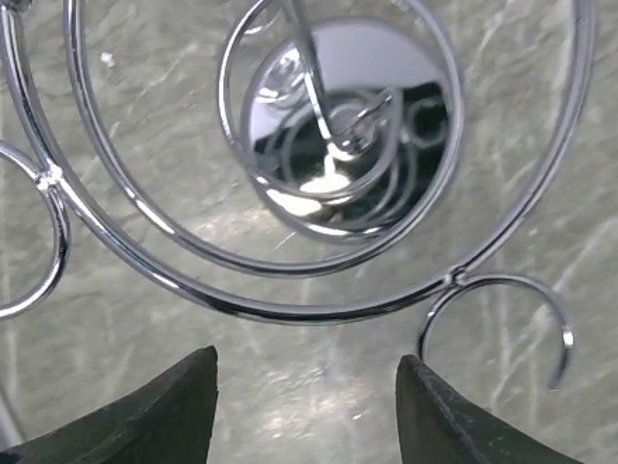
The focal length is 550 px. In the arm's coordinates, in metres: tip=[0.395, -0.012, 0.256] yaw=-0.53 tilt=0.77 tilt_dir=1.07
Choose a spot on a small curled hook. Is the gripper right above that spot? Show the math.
Small curled hook: pixel (556, 301)
Spot straight below the gripper: (332, 286)
Offset right in the picture ≈ 0.157 m
Offset up in the picture ≈ -0.007 m
Picture right, in the arm's axes = (cos(yaw), sin(yaw)) = (cos(-0.53), sin(-0.53)) = (0.863, -0.506)
Picture up, in the arm's axes = (-sin(yaw), cos(yaw)) = (0.506, 0.863)
Move = offset right · picture right + offset up · picture up = 0.157 · (0.863, -0.506) + (-0.007) · (0.506, 0.863) = (0.132, -0.085) m
Target = tip + move = (0.395, -0.012) + (0.132, -0.085) = (0.527, -0.097) m
Length of the move = √(0.132² + (-0.085)²) = 0.157 m
Lined up (within 0.02 m)? 0.157 ≥ 0.02, so no
